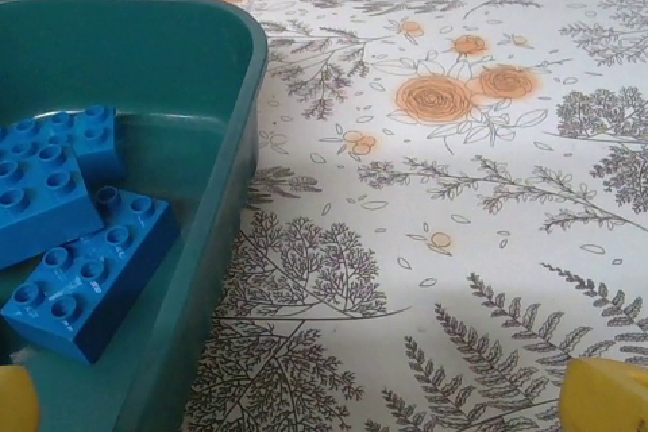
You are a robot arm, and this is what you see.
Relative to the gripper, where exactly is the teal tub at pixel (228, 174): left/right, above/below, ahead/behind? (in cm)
Left by 2.0 cm, up by 0.8 cm, forward by 7.6 cm.
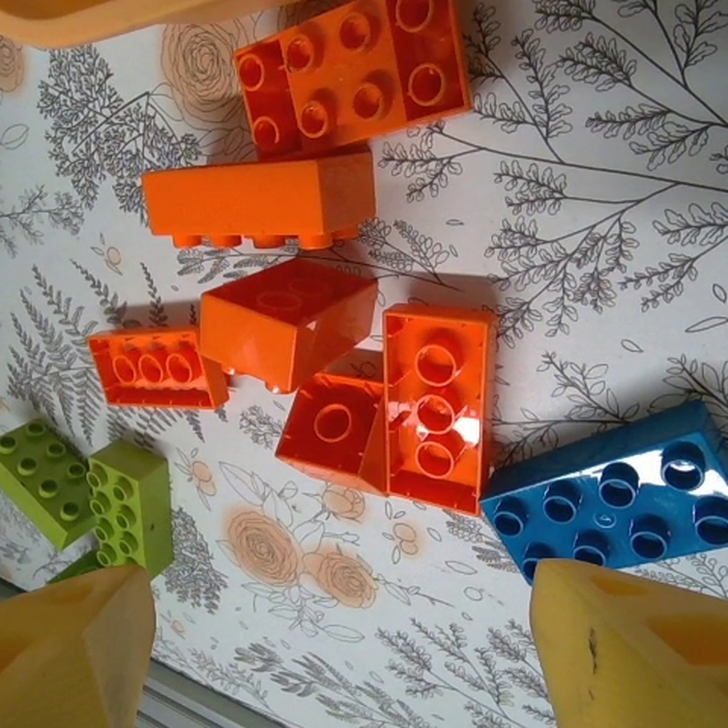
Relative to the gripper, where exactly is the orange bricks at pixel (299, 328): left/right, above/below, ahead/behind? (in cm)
Left by 1.0 cm, up by 1.6 cm, forward by 7.2 cm.
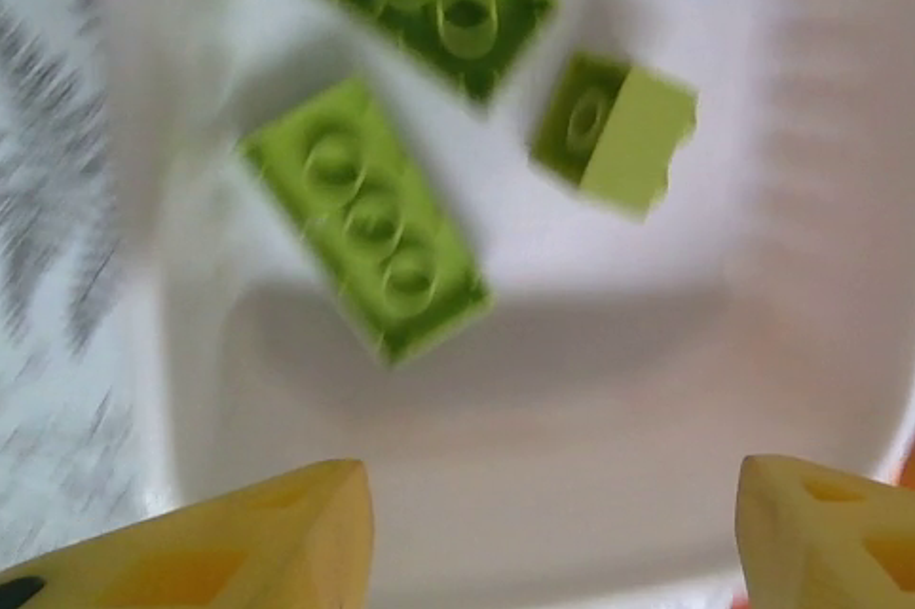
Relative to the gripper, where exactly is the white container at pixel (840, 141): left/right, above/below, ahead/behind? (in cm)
Right by 7.0 cm, up by 1.0 cm, forward by 10.1 cm.
